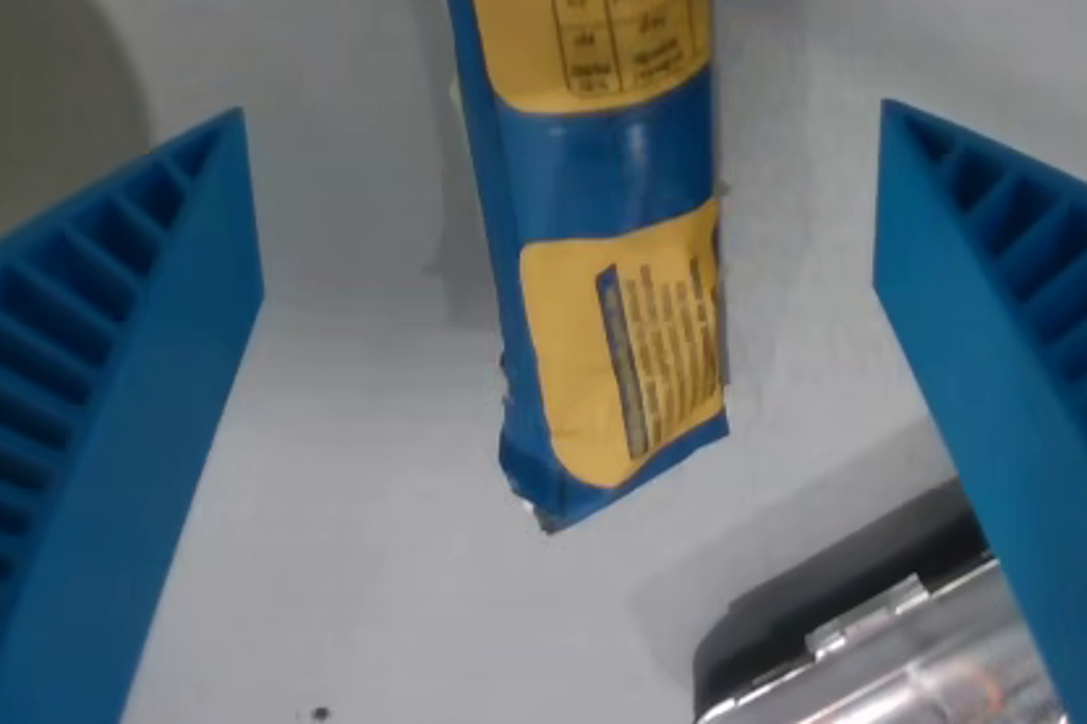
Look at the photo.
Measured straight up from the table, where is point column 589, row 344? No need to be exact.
3 centimetres.

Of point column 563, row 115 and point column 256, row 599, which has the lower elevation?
Point column 256, row 599.

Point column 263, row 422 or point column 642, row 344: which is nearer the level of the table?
Point column 263, row 422.

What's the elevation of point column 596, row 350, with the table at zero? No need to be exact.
3 centimetres.

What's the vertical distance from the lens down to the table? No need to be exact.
23 centimetres.

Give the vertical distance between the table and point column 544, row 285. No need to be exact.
3 centimetres.

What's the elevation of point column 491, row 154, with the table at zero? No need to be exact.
2 centimetres.

